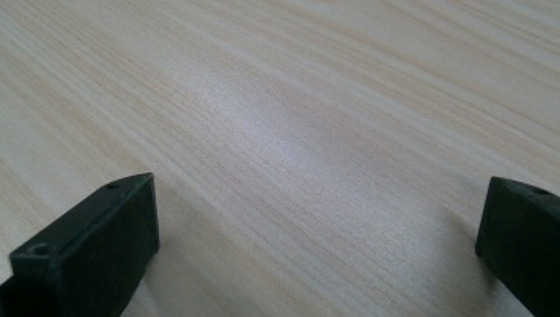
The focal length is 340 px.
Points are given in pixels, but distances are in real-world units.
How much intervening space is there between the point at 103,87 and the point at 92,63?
0.045 feet

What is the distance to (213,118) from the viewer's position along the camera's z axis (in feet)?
0.392

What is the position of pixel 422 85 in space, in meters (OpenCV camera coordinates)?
(0.053, -0.027, 0.126)

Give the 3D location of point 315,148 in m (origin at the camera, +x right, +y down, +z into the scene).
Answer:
(0.012, -0.003, 0.114)

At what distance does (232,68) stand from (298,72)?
0.025 metres

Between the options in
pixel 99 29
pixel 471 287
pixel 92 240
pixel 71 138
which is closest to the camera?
pixel 92 240

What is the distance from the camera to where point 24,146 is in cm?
11.5

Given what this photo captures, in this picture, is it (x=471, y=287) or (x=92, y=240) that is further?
(x=471, y=287)

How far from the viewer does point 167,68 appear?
131 mm

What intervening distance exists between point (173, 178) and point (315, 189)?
0.045 m

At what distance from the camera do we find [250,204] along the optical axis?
10.5cm

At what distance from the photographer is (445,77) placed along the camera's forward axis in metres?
0.128

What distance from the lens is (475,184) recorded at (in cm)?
10.7

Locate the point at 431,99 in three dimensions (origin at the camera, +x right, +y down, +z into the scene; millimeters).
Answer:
(55, -21, 123)

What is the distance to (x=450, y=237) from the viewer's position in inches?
3.91

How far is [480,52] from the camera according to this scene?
0.438 ft

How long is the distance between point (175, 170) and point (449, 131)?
93 mm

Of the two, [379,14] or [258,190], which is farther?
[379,14]

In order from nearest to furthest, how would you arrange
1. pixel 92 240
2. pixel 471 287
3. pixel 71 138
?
pixel 92 240
pixel 471 287
pixel 71 138

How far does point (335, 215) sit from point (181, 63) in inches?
3.23

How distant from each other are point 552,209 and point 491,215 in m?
0.015

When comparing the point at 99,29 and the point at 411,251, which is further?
the point at 99,29

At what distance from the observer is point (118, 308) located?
67mm
